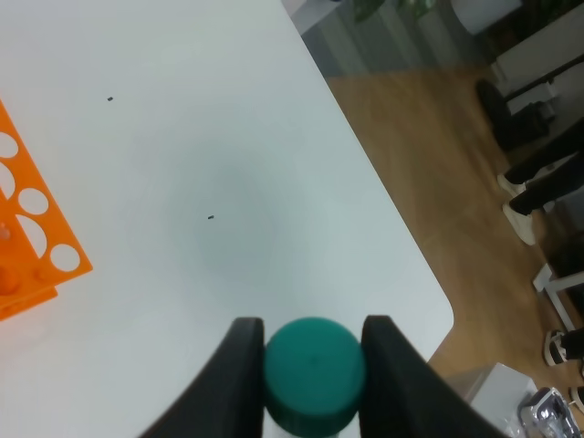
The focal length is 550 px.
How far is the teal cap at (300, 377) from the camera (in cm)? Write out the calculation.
True span ≈ 1.9 cm
Endpoints: (265, 377), (365, 377)
Apparent span = 365 − 265 = 100 px
Distance = focal length × true span / apparent span = 550 × 1.9 / 100 = 10.4 cm
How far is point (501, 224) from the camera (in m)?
2.929
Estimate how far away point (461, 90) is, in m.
3.351
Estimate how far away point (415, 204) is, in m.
2.345
